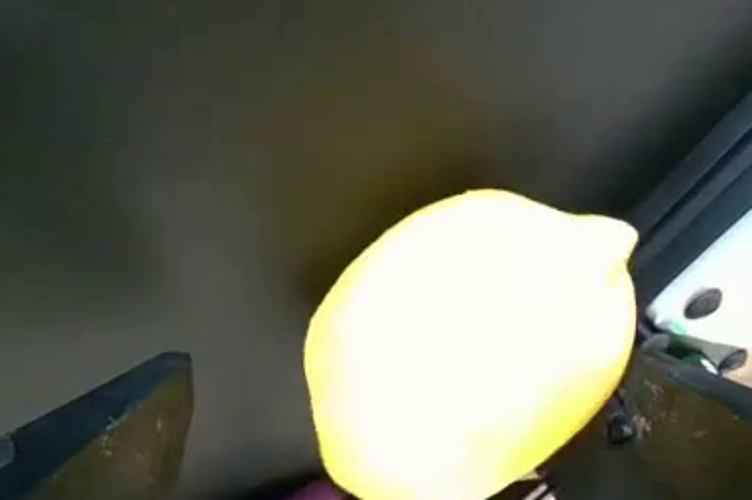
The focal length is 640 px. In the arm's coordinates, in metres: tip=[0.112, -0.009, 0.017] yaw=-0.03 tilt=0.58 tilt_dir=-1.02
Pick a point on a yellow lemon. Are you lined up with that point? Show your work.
Yellow lemon: pixel (471, 331)
Going straight down, the gripper lands at: (429, 391)
Error right in the picture ≈ 0.007 m
Error up in the picture ≈ 0.014 m
Picture right, in the arm's axes = (cos(yaw), sin(yaw)) = (cos(-0.03), sin(-0.03)) = (1.000, -0.030)
Picture up, in the arm's axes = (-sin(yaw), cos(yaw)) = (0.030, 1.000)
Move = error right · picture right + error up · picture up = 0.007 · (1.000, -0.030) + 0.014 · (0.030, 1.000) = (0.007, 0.014) m
New position = tip + move = (0.112, -0.009) + (0.007, 0.014) = (0.119, 0.005) m
Distance to move = √(0.007² + 0.014²) = 0.016 m
Lined up (within 0.02 m)? 0.016 < 0.02, so yes
